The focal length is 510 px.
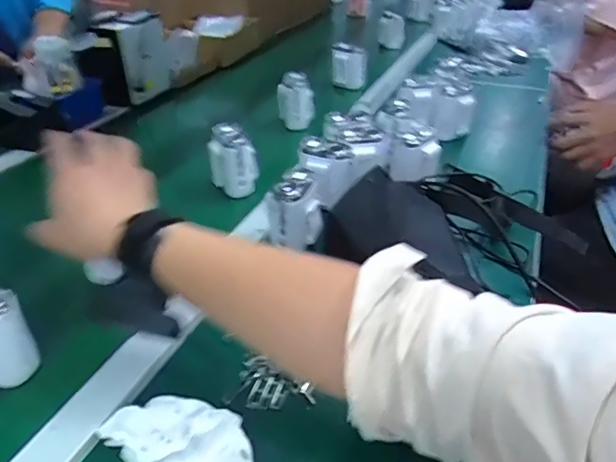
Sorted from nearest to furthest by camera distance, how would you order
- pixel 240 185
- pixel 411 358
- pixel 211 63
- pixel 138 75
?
pixel 411 358 < pixel 240 185 < pixel 138 75 < pixel 211 63

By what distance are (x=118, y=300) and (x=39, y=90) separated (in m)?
0.627

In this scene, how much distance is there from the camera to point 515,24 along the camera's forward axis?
121.9 cm

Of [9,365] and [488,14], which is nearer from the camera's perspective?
[9,365]

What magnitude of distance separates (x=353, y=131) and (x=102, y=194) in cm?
35.5

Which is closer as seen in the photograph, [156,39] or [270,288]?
[270,288]

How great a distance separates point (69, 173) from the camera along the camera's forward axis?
435 mm

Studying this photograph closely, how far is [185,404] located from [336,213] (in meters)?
0.218

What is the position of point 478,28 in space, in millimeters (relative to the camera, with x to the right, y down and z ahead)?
(447, -533, 1333)

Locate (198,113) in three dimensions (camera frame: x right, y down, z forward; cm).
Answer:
(-26.1, -28.1, 121.8)

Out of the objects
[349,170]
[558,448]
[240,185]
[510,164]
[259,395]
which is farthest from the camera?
[510,164]

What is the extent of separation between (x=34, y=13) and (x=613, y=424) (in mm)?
1494

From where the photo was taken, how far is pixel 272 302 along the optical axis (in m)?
0.356

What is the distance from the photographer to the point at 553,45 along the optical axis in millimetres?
1342

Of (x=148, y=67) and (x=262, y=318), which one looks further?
(x=148, y=67)

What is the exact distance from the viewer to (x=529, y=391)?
9.21 inches

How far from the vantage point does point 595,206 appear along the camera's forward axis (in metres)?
0.884

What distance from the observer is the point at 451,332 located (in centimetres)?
28.4

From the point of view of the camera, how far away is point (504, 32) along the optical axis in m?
1.236

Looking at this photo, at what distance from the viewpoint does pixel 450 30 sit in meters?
1.383

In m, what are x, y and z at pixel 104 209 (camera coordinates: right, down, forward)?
(-0.170, -0.018, 0.427)

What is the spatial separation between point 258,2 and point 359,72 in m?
0.671

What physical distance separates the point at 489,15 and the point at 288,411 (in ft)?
4.096
